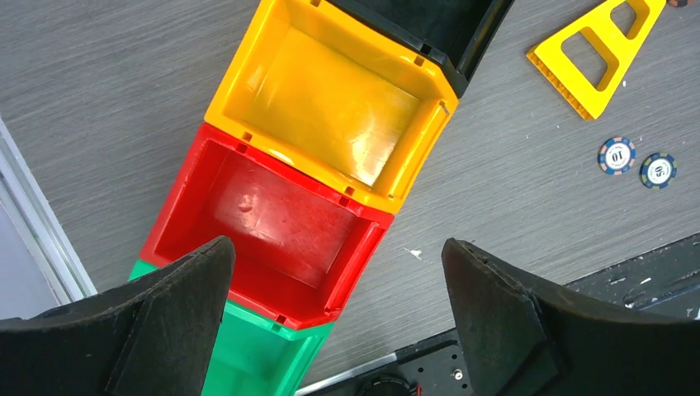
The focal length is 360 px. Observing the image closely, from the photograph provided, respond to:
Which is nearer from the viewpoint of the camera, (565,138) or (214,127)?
(214,127)

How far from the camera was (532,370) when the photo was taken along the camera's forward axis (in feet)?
0.264

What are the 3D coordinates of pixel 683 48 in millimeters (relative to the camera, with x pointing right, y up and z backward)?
(342, 155, -364)

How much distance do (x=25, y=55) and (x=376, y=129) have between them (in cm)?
32.7

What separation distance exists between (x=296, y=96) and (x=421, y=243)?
0.197 metres

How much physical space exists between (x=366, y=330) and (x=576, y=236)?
0.254m

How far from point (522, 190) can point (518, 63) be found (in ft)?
0.422

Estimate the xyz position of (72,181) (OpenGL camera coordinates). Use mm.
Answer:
(-269, 16, -342)

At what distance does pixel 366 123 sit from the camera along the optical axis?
0.348 metres

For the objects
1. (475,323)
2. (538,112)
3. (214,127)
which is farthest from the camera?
(538,112)

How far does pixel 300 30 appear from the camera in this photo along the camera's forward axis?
324 millimetres

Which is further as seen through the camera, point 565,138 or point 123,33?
point 565,138

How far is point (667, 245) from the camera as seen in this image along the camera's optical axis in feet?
1.319

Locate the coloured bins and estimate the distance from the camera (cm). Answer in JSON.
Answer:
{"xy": [272, 214], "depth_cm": 35.6}

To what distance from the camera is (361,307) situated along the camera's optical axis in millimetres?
386

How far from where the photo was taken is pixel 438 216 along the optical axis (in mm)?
375

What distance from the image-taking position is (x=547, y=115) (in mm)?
365

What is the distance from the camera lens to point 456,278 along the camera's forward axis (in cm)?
13.1
